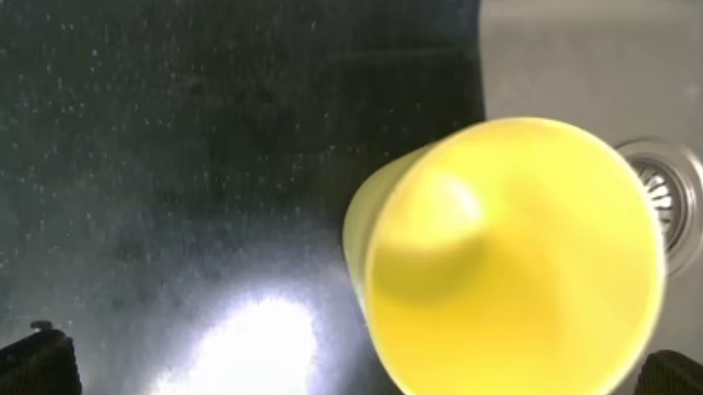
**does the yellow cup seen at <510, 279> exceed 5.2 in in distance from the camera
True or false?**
true

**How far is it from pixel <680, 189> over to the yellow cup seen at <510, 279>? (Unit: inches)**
4.3 in

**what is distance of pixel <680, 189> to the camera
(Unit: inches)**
10.0 in

